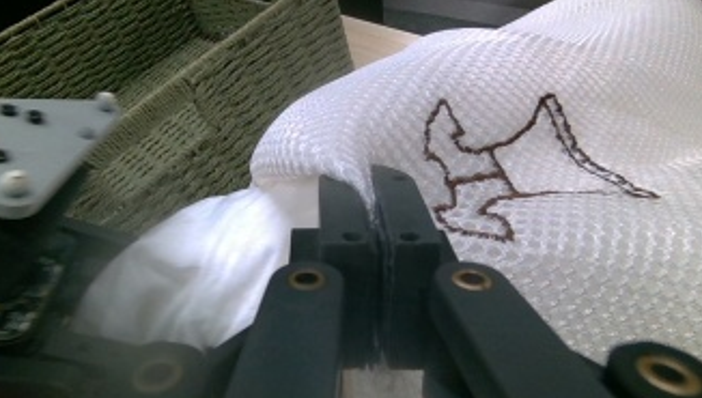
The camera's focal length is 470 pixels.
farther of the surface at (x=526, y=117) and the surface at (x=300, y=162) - The surface at (x=526, y=117)
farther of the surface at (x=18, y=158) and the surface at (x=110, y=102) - The surface at (x=110, y=102)
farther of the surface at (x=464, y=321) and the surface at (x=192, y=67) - The surface at (x=192, y=67)
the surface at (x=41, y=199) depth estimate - 10.8 cm
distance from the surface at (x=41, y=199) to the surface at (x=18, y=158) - 1.4 cm
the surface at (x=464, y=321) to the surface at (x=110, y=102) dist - 13.0 cm
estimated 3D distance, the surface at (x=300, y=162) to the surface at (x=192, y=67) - 21.8 cm
